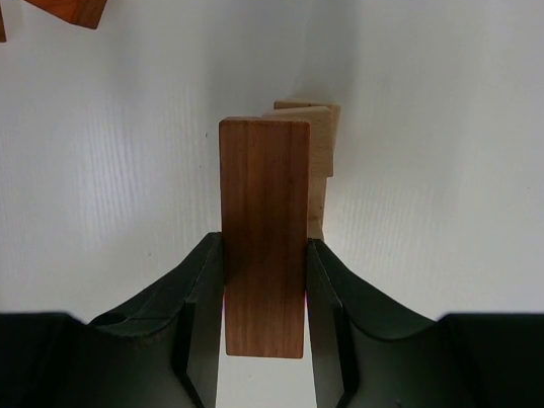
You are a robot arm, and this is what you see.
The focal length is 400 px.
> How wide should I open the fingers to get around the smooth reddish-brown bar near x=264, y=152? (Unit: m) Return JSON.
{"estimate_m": 0.028}
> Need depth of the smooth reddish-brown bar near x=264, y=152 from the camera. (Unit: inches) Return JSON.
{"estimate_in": 5.1}
